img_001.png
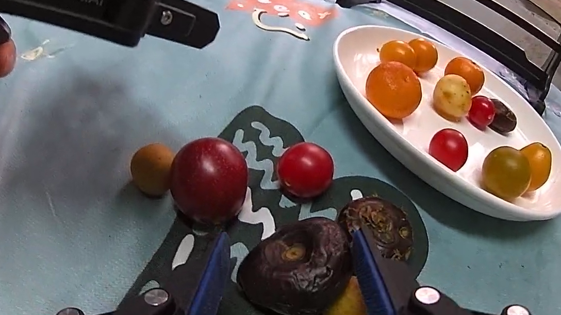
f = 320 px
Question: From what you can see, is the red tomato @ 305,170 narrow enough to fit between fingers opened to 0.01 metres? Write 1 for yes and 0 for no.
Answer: 0

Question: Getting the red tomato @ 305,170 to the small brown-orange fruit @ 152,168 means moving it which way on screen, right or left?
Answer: left

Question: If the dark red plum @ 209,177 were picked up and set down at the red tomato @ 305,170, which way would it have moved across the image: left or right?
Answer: right

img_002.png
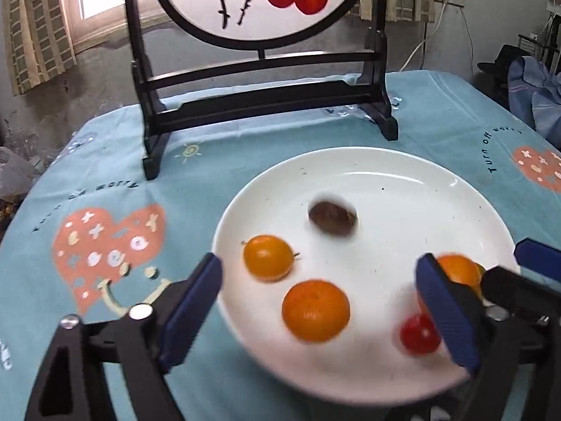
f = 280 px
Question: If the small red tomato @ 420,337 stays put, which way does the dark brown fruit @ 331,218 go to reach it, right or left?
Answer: right

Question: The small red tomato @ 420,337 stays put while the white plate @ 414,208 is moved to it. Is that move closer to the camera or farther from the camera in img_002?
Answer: closer

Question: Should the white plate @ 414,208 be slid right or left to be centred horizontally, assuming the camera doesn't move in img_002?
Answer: left

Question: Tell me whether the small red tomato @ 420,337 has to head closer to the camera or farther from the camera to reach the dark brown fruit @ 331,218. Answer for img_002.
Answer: farther

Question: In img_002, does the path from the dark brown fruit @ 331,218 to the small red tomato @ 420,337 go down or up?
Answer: down

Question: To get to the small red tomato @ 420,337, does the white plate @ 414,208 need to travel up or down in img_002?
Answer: down

